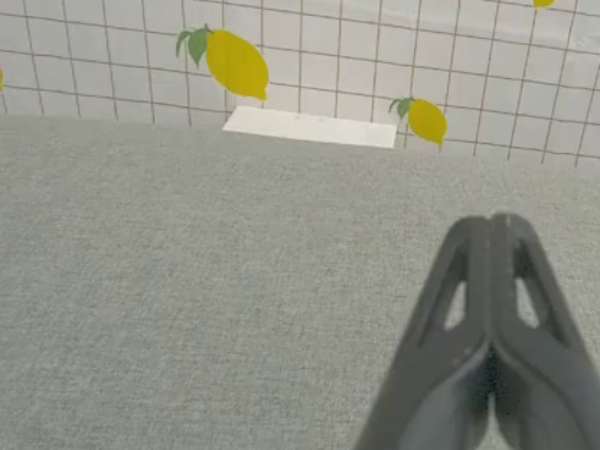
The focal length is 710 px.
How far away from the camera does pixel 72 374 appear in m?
0.294

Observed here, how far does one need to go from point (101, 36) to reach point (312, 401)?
0.820m

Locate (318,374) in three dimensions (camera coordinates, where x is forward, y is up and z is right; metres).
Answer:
(0.288, -0.058, 0.008)

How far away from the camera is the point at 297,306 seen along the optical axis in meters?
0.322

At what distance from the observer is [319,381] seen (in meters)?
0.284

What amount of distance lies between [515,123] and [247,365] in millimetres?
741

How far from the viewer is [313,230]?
1.234 ft

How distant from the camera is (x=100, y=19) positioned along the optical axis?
0.973 meters

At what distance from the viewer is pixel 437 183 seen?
0.421m

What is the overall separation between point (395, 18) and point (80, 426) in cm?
73.1

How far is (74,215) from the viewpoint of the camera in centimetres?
39.4

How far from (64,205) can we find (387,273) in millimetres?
177

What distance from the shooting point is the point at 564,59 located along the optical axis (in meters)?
0.874

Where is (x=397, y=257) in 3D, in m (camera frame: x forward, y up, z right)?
(0.353, -0.016, 0.048)

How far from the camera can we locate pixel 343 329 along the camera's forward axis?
30.9cm

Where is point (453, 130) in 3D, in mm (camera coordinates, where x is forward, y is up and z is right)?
(960, 132, 210)

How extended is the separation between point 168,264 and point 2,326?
0.231 ft
